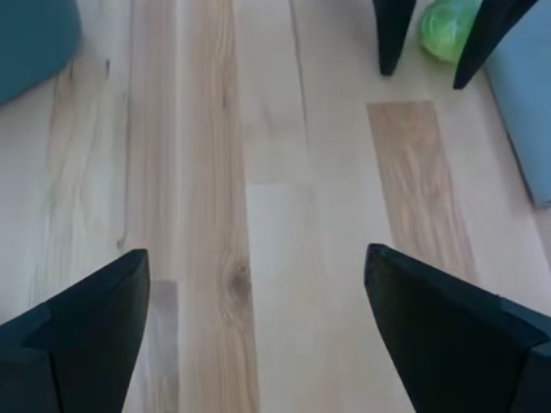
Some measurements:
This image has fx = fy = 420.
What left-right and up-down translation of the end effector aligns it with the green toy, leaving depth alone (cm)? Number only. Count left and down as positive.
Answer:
-14.0, -6.7
